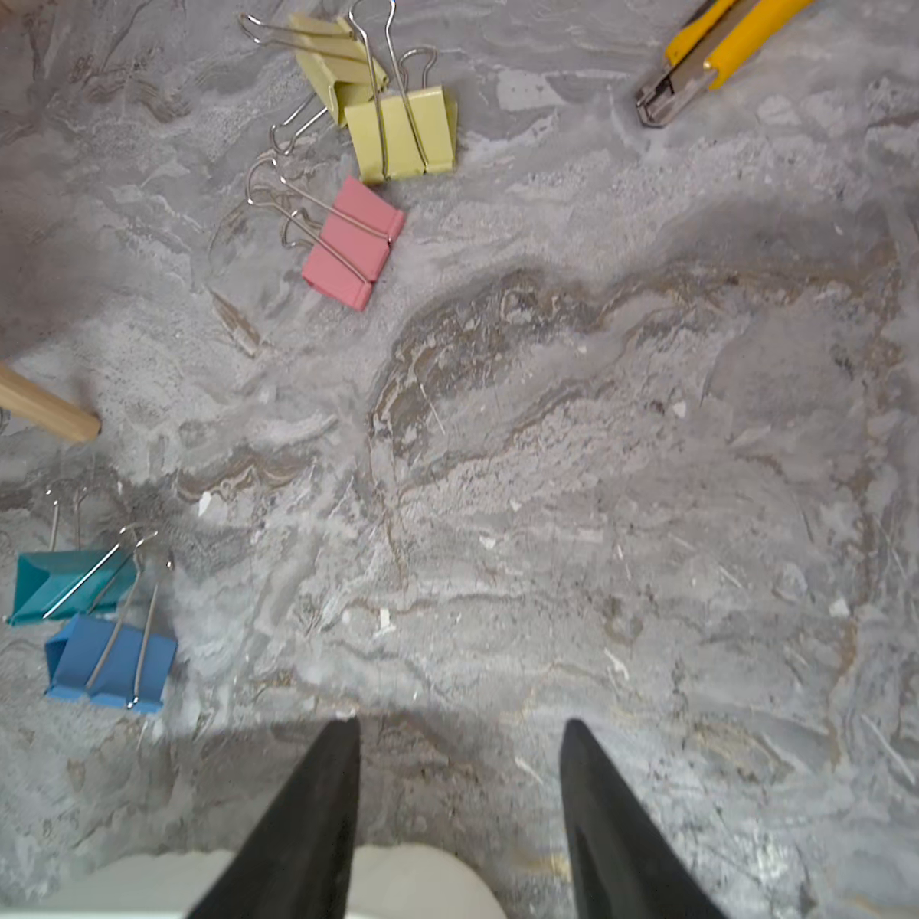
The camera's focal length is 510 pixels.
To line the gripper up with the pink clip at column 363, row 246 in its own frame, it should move 1.9 inches left and 2.4 inches up.
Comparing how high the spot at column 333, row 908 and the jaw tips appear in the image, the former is lower.
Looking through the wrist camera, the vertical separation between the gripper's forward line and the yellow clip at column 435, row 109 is 4.5 inches up.
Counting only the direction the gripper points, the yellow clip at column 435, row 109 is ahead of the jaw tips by 8.6 inches.
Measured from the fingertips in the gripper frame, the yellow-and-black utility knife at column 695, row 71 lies 3.7 inches right, 4.9 inches up and 7.5 inches forward.
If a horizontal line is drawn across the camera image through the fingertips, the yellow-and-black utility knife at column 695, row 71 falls above it.
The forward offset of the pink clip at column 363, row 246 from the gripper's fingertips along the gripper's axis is 8.0 inches.
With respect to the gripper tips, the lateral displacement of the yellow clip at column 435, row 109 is 0.5 inches left.
